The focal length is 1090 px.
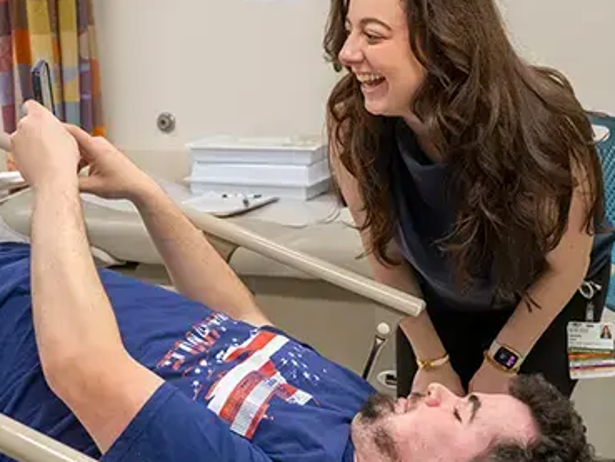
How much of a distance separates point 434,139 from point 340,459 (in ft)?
1.64

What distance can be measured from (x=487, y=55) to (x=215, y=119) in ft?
5.97

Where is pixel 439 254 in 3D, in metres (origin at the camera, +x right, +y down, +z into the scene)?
(0.21, 0.04, 1.75)

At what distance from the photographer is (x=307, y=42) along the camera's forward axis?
3145mm

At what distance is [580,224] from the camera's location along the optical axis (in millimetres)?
1659

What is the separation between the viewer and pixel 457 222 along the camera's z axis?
1621 millimetres

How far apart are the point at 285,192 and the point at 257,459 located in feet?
5.62

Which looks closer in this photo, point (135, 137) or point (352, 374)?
point (352, 374)

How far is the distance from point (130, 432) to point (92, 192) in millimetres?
639

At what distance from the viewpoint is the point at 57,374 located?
4.01ft

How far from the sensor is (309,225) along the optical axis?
8.70ft

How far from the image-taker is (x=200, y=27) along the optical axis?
10.7 feet

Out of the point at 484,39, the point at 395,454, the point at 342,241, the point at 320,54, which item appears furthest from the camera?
the point at 320,54

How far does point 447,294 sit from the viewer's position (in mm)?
1796

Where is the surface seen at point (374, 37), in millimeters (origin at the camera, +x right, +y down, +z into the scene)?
(94, -272, 1538)

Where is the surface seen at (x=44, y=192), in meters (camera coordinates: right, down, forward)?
(-0.35, -0.05, 1.45)

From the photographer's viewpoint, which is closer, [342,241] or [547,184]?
[547,184]

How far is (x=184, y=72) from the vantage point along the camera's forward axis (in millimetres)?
3307

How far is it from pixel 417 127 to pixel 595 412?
5.39 ft

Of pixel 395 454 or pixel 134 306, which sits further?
pixel 134 306

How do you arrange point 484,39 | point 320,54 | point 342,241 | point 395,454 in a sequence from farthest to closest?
point 320,54 → point 342,241 → point 484,39 → point 395,454

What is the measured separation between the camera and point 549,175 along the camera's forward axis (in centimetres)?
158

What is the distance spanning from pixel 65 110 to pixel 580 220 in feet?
6.55
